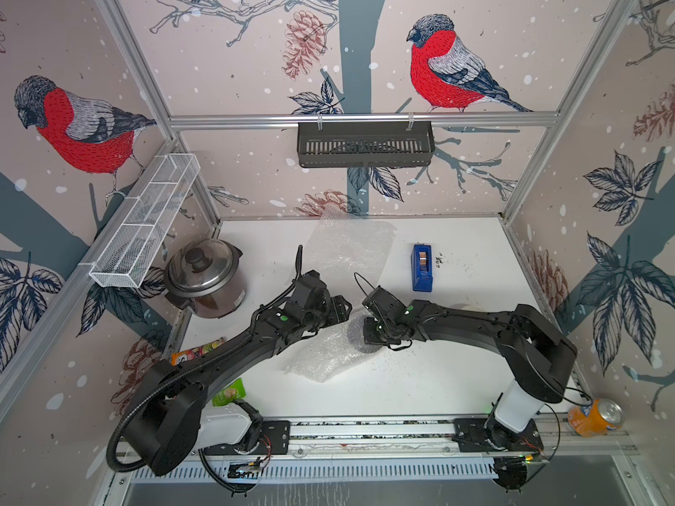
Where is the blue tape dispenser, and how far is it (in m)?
(421, 258), 1.019 m
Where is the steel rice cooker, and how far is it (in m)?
(204, 277), 0.870 m
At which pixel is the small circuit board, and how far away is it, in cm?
(248, 470), 71.8 cm
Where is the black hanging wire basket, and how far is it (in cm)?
(335, 146), 108.3 cm
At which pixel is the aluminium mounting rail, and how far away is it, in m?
(331, 438), 0.761 m
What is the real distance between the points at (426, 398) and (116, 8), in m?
1.232
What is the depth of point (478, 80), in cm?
88.7
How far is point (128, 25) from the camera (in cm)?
76.0
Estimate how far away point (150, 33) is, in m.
0.784
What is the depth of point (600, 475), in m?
0.707
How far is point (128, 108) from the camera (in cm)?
80.1
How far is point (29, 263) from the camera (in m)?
0.559
